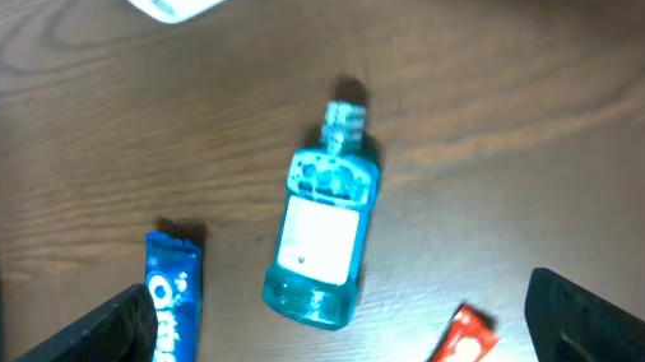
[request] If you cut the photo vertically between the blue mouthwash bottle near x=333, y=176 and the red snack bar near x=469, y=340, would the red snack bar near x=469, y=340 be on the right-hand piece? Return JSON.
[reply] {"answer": "yes"}
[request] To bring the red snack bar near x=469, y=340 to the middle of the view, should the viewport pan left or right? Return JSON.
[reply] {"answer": "right"}
